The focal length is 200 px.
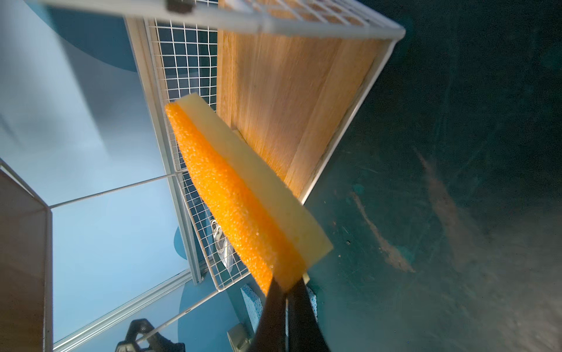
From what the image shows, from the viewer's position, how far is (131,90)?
32.5cm

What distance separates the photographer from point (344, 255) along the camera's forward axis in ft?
0.558

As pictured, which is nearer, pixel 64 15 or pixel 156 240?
pixel 64 15

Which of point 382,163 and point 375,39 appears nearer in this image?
point 375,39

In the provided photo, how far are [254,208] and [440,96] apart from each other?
97mm

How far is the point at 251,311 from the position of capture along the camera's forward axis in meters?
0.434

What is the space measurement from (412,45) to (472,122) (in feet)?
0.138

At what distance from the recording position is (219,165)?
0.095m

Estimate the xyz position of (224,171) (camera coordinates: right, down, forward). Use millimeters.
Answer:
(-28, 5, 93)

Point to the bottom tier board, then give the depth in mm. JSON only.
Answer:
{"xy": [289, 106], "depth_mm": 163}

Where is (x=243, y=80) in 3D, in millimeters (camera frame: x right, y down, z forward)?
(-42, -80, 210)

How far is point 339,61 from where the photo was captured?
11.7 centimetres

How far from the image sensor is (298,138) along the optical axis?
165 mm

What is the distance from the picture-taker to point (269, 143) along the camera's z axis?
0.203 metres

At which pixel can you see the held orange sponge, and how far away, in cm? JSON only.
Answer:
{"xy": [243, 198], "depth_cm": 8.7}

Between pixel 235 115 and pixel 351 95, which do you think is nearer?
pixel 351 95

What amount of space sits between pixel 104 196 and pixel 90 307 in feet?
1.526

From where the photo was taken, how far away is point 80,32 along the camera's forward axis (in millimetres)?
253

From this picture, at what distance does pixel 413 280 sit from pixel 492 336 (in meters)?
0.036
